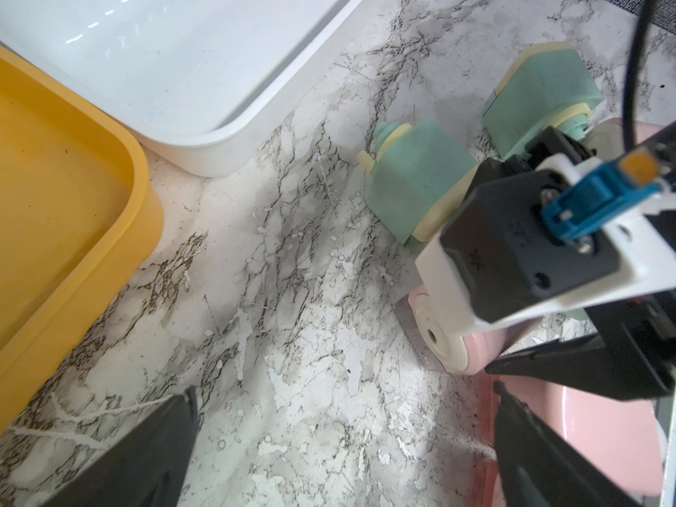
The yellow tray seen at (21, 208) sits 0.29 meters from the gripper's fingertips.
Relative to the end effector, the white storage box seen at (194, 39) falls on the left.
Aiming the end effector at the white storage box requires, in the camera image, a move up.
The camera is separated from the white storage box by 0.31 meters.
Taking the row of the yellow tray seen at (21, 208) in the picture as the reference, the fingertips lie below it.
